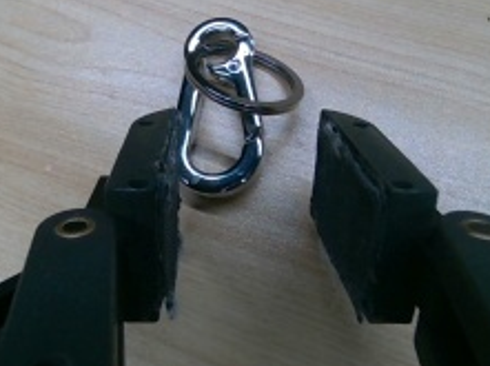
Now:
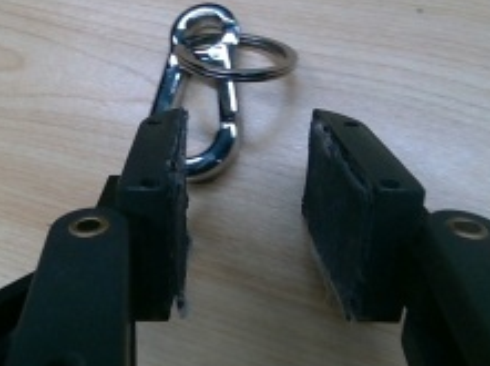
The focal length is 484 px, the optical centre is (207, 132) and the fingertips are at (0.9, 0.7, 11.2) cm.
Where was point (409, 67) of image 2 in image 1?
[478, 72]
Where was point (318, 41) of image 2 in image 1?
[389, 39]
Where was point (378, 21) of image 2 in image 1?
[447, 25]
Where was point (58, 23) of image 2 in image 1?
out of view
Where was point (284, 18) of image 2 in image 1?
[356, 15]
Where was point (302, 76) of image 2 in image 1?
[374, 72]
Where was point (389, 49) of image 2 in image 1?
[458, 53]
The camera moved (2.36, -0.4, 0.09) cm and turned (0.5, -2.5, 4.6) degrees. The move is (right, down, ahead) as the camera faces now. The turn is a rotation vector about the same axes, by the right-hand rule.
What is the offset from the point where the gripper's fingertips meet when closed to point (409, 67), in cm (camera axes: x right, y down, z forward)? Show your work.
In image 1: (478, 72)
Lens distortion: small
Corrected for the turn = (478, 72) rotated by (-0.5, 2.5, -4.6) degrees = (500, 52)
Disparity in x = 500 - 409 = 91 px
Pixels from centre = 500 - 207 = 293 px
Depth = (focal length * move right - pixels from centre * move ahead) / disparity = (484 * 2.36 - 293 * 0.09) / 91 = (1142.24 - 26.37) / 91 = 1115.87 / 91 = 12.3 cm
Right of the camera = (x - centre x) * depth / focal length = (409 - 207) * 12.3 / 484 = 5.1 cm
Down from the camera = (y - centre y) * depth / focal length = (67 - 132) * 12.3 / 484 = -1.7 cm
Offset = (right, down, depth) - fingertips = (5.1, -1.7, 12.3) - (0.9, 0.7, 11.2) = (4.2, -2.4, 1.1) cm
Would the fingertips close on that exact spot? no
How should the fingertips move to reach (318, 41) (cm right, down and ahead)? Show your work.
In image 1: (389, 39)
Lens distortion: small
Corrected for the turn = (389, 39) rotated by (-0.5, 2.5, -4.6) degrees = (405, 26)
Disparity in x = 405 - 318 = 87 px
Pixels from centre = 405 - 207 = 198 px
Depth = (focal length * move right - pixels from centre * move ahead) / disparity = (484 * 2.36 - 198 * 0.09) / 87 = (1142.24 - 17.82) / 87 = 1124.42 / 87 = 12.9 cm
Right of the camera = (x - centre x) * depth / focal length = (318 - 207) * 12.9 / 484 = 3.0 cm
Down from the camera = (y - centre y) * depth / focal length = (41 - 132) * 12.9 / 484 = -2.4 cm
Offset = (right, down, depth) - fingertips = (3.0, -2.4, 12.9) - (0.9, 0.7, 11.2) = (2.1, -3.1, 1.7) cm
Would the fingertips close on that exact spot? no
